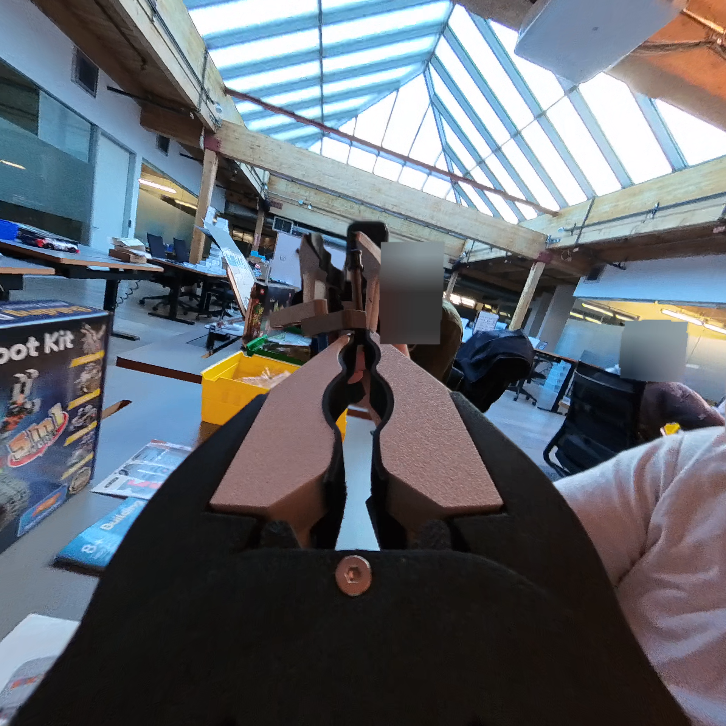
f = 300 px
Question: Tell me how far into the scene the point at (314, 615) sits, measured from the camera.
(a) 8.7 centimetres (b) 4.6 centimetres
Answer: b

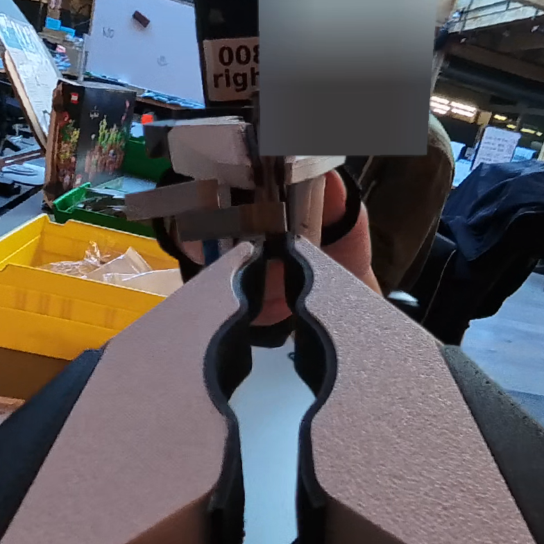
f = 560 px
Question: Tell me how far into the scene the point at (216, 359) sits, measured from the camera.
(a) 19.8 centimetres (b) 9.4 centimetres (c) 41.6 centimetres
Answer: b

